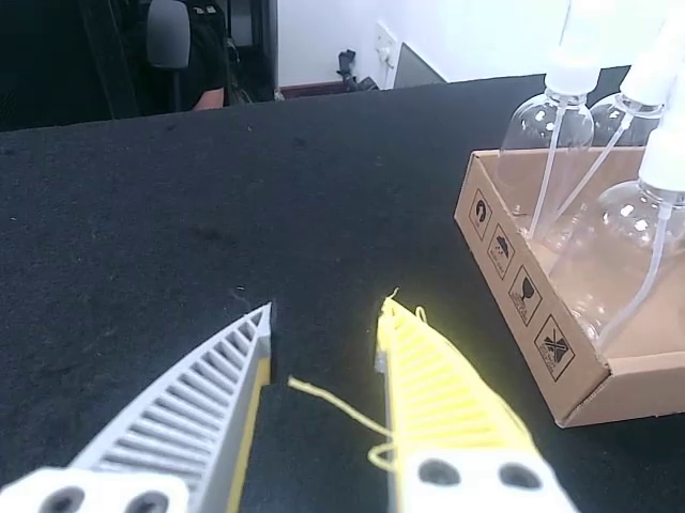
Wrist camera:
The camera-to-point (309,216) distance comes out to 33.8 cm.
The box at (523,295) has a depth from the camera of 24.2 cm.
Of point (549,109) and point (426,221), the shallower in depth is point (549,109).
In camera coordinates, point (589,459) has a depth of 21.9 cm.
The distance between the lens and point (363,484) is 20.9 cm.
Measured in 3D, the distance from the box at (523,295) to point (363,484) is 11.8 cm.
